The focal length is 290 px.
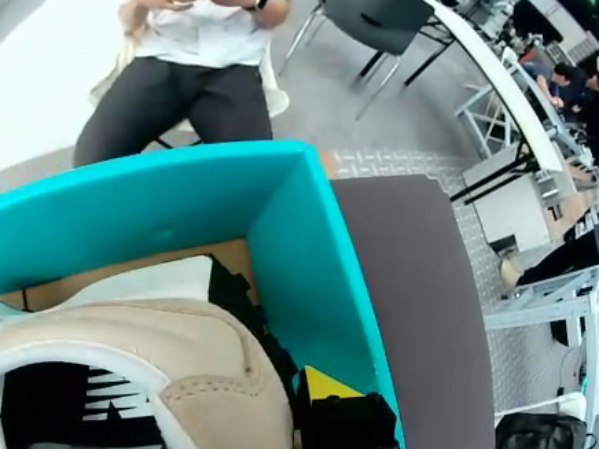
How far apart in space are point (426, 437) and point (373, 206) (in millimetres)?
296

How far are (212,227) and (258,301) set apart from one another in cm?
8.0

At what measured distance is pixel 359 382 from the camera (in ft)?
0.408

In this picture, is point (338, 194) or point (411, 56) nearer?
point (338, 194)

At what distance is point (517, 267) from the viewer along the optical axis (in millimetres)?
1702

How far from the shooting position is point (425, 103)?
6.680ft

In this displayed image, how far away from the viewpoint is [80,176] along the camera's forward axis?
0.305 ft

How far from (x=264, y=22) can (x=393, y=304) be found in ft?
2.702

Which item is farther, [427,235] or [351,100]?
[351,100]

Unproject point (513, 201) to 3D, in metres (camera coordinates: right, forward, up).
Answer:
(1.394, 1.515, 0.203)

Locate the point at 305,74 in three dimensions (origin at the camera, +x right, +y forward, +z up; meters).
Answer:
(0.049, 1.602, 0.919)

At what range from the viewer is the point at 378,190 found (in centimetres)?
35.4

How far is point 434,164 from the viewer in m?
1.775

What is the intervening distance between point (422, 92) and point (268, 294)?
2.455 meters

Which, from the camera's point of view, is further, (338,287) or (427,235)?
(427,235)

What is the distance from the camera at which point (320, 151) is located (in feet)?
4.649

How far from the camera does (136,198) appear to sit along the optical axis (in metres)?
0.124
